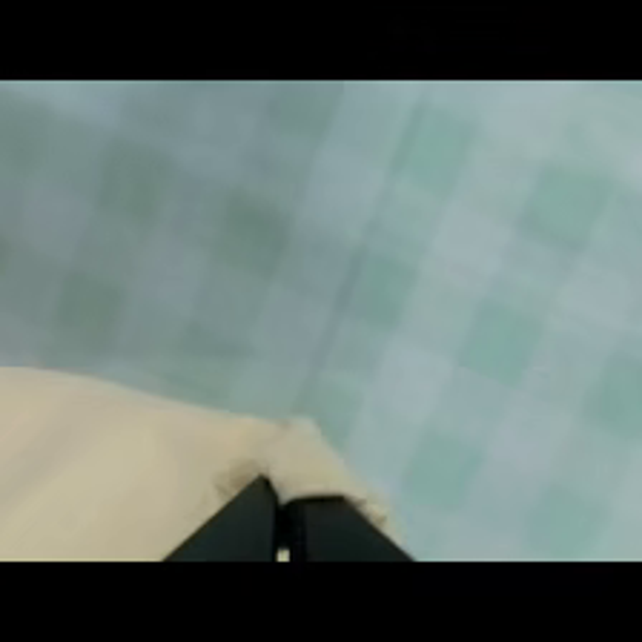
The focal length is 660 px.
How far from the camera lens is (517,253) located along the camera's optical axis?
0.362 meters

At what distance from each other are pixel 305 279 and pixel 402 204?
68mm

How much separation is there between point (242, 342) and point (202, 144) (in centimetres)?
11.4

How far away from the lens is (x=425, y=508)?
0.391m

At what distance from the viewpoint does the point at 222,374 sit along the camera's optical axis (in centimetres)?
39.4

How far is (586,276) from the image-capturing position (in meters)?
0.359

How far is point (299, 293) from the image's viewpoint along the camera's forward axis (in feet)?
1.249

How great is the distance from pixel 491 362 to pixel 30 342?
274 mm

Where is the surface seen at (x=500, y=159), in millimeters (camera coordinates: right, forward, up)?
(118, 352, 106)

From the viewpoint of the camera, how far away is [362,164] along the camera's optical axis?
36.2 cm

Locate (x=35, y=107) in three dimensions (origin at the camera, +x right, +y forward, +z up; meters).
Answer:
(-0.138, 0.374, 0.142)

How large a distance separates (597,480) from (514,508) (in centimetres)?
4.9

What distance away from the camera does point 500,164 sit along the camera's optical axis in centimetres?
35.2

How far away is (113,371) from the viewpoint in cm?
40.0

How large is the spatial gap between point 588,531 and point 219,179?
11.57 inches

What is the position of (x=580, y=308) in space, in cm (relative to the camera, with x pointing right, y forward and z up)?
(16.6, 36.3, 2.7)

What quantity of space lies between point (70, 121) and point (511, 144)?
24.4 cm

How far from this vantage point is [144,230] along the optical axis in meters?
0.383
